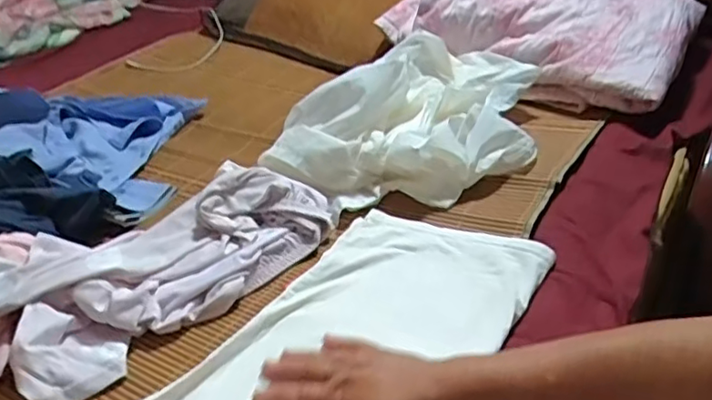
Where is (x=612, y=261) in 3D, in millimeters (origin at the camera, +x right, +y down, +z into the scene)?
(275, 65, 650)

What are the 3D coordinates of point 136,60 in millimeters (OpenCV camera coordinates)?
(-441, -280, 1295)

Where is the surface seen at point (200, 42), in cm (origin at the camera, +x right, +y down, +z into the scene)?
(-32.0, -32.6, 132.3)

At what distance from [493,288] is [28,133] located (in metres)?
0.778

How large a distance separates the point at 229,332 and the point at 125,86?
0.817 m

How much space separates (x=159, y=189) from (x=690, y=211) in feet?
2.206

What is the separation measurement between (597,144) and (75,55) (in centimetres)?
132.4

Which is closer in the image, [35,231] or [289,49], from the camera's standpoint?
[35,231]

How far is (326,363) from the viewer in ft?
1.781

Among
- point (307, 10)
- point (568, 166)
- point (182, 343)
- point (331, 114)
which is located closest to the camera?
point (182, 343)

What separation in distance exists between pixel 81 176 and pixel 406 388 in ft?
1.966

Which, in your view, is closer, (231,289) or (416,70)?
(231,289)

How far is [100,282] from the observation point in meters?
0.644

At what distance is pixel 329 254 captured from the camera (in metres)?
0.693

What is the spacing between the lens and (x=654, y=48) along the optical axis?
32.74 inches

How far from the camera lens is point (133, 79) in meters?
1.298

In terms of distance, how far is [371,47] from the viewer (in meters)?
1.193

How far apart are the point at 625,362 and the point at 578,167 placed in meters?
0.361

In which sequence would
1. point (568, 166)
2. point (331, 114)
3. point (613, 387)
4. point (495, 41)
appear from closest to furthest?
1. point (613, 387)
2. point (568, 166)
3. point (331, 114)
4. point (495, 41)

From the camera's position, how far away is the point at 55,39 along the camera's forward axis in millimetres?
1463

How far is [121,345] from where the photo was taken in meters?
0.614

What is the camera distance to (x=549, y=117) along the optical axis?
88.6 cm

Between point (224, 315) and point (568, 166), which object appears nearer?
point (224, 315)
